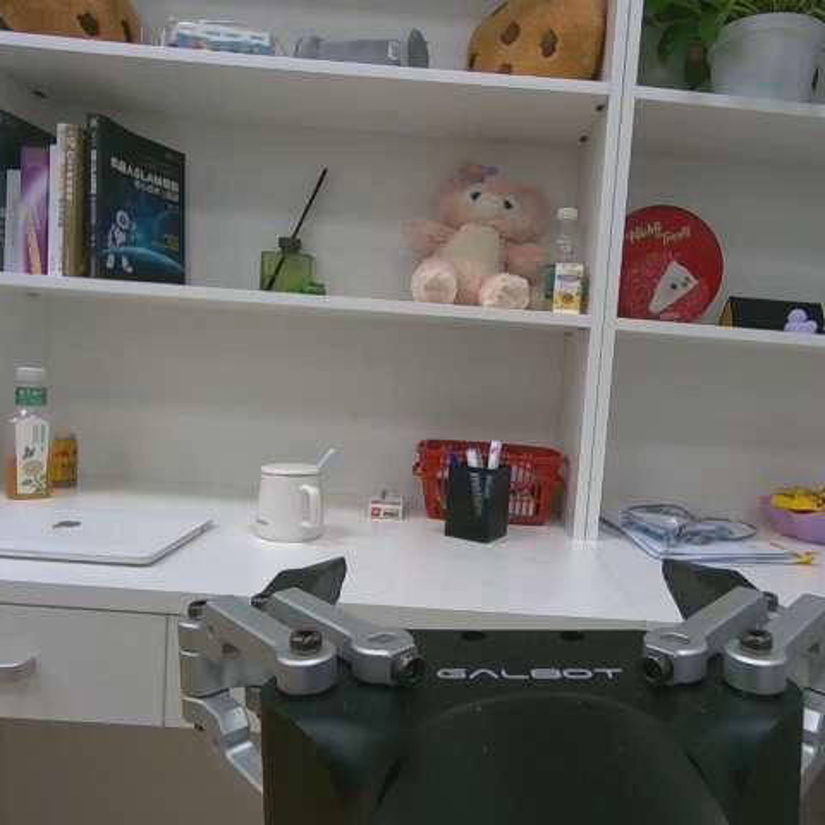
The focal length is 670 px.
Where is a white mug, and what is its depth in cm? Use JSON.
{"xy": [287, 511], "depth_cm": 90.5}
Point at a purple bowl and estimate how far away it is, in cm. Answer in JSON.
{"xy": [818, 528], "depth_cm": 110.7}
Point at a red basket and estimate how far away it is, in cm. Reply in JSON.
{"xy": [537, 464], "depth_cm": 110.0}
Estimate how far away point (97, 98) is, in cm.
114.7
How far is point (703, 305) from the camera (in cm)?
118.2
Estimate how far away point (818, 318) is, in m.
1.169
